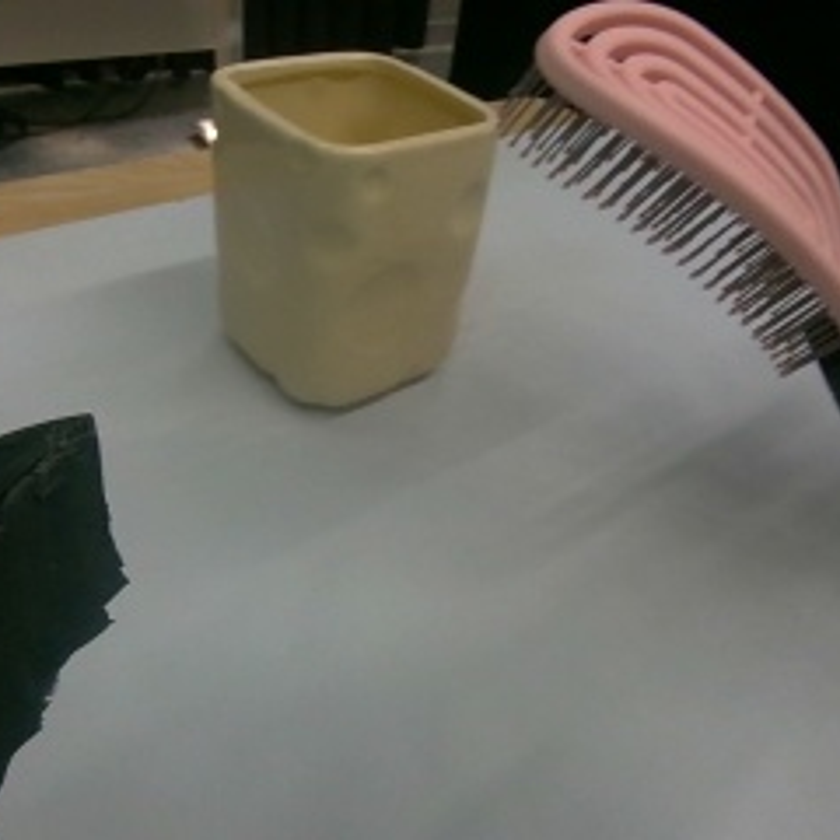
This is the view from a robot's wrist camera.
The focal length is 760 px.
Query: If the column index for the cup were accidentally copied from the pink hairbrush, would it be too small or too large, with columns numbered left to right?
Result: Too large
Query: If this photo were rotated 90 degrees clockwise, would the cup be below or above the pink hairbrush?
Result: Above
